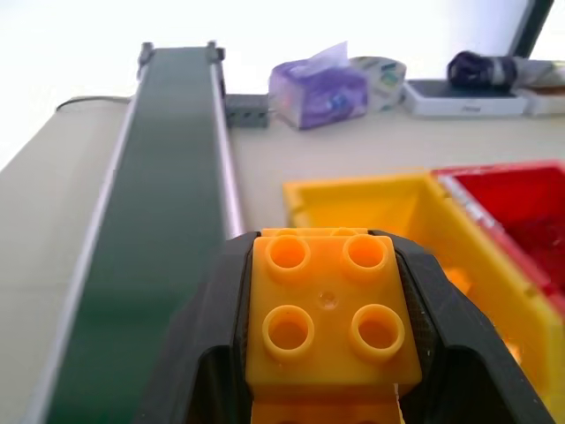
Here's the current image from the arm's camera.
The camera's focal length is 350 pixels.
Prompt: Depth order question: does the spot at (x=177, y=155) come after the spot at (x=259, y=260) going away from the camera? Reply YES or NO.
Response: YES.

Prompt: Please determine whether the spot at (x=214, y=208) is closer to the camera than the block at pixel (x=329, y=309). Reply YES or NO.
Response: NO.

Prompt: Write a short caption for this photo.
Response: Gripper holding a toy block near a conveyor

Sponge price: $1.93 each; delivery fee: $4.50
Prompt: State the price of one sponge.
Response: $1.93

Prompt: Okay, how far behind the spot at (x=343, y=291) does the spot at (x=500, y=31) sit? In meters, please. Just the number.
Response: 0.742

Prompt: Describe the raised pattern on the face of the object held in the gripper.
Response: It has four round, hollow studs arranged in a two-by-two square.

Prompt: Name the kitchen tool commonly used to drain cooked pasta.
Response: A colander

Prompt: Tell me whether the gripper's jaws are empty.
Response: No, they're holding something.

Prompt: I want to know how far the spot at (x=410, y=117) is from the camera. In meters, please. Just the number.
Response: 0.540

